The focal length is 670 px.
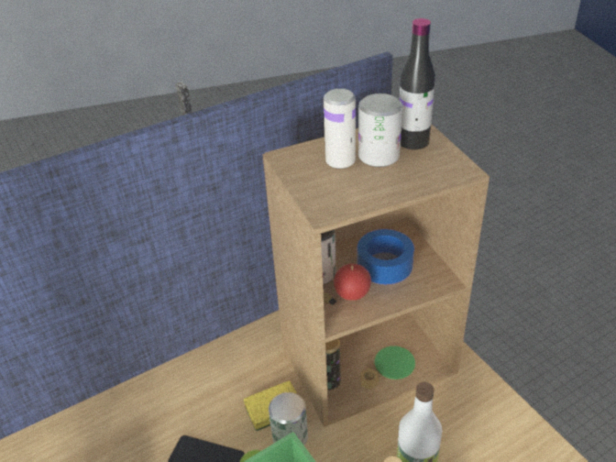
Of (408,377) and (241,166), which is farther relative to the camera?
(408,377)

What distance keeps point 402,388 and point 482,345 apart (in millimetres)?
1295

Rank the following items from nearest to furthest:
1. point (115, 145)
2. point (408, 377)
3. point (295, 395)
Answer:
point (115, 145)
point (295, 395)
point (408, 377)

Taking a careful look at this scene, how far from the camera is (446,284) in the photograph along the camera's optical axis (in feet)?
4.347

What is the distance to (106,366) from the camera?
1.471 meters

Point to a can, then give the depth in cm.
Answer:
(288, 416), 130.4 cm

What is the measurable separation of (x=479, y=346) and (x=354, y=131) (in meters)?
1.741

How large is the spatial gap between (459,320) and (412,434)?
31.9cm

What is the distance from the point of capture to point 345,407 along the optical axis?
4.694ft

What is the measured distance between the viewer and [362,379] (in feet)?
4.792

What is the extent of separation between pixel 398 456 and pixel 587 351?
1666mm

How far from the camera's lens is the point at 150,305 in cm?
144.1

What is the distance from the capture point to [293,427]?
4.296 ft

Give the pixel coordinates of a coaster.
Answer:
(394, 362)

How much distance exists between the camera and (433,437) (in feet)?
3.782

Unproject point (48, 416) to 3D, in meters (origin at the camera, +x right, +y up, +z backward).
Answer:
(-0.563, -0.403, -1.461)

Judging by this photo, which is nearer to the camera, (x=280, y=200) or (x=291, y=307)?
(x=280, y=200)

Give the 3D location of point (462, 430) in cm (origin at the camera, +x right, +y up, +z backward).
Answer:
(32.4, -41.8, -138.5)

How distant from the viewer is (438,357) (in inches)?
59.85

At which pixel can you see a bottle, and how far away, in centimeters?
(417, 89), 114.0 centimeters
